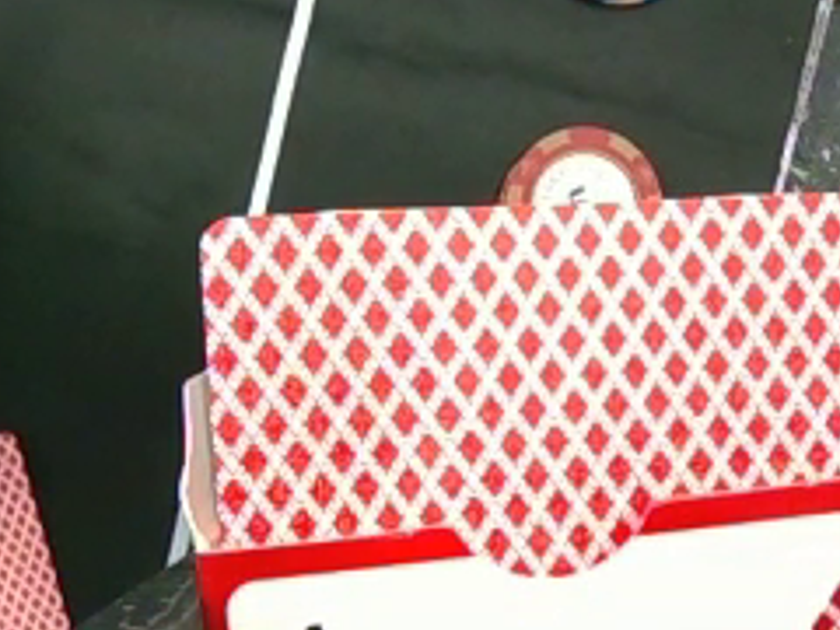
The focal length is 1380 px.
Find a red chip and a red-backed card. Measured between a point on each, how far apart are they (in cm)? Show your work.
Red chip: pixel (582, 166), depth ~ 35.1 cm
Red-backed card: pixel (551, 474), depth ~ 12.8 cm
Gap in the image plane ~ 6.9 cm
Depth gap = 35.1 - 12.8 = 22.3 cm
Straight-line distance = sqrt(gap in the image plane**2 + depth gap**2) = sqrt(6.9**2 + 22.3**2) = 23.3 cm
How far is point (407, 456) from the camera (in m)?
0.13
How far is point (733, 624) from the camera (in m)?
0.13
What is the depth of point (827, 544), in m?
0.13
